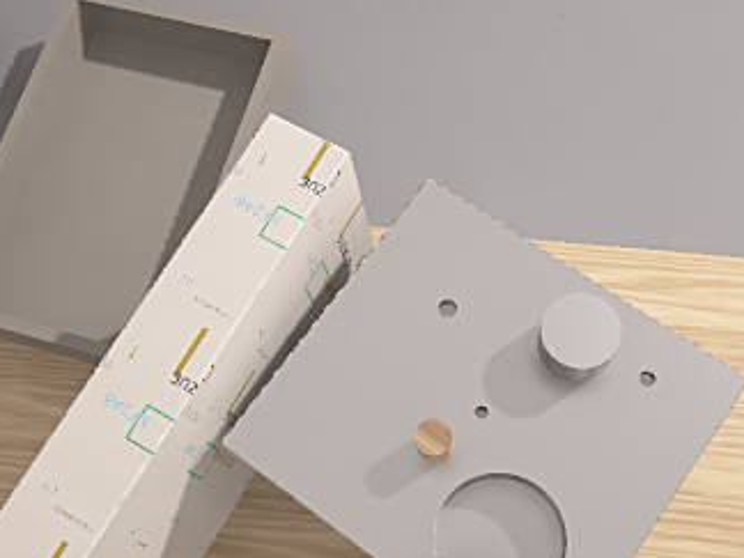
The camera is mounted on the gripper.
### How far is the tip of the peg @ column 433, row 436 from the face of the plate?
Roughly 0.5 inches.

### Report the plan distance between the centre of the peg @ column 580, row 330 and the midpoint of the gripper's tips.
Roughly 3.6 inches.

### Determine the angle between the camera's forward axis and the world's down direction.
Roughly 22 degrees.

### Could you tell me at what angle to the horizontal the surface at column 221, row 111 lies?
Roughly 0 degrees.

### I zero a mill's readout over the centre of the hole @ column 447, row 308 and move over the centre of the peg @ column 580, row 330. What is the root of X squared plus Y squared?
Roughly 1.6 inches.

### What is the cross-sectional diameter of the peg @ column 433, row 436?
Roughly 0.4 inches.

